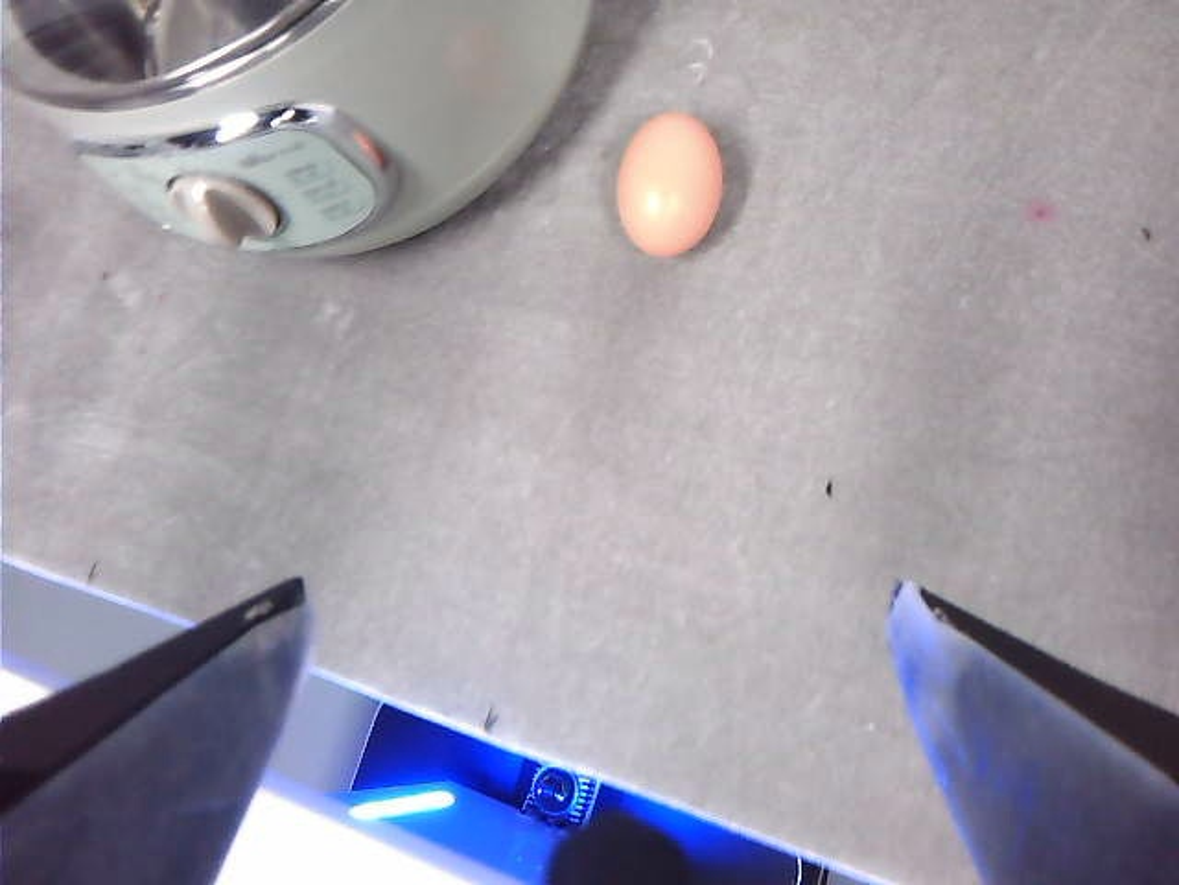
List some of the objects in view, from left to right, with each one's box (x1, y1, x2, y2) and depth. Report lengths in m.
1. light green electric cooker: [4, 0, 591, 254]; 0.287 m
2. brown egg: [617, 112, 722, 256]; 0.329 m

